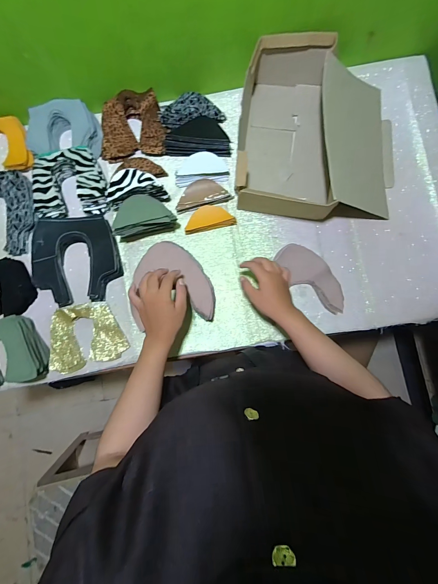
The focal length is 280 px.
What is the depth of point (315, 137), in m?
0.536
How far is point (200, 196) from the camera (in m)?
0.620
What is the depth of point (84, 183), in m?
0.598
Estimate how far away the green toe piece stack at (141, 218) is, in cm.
58.6
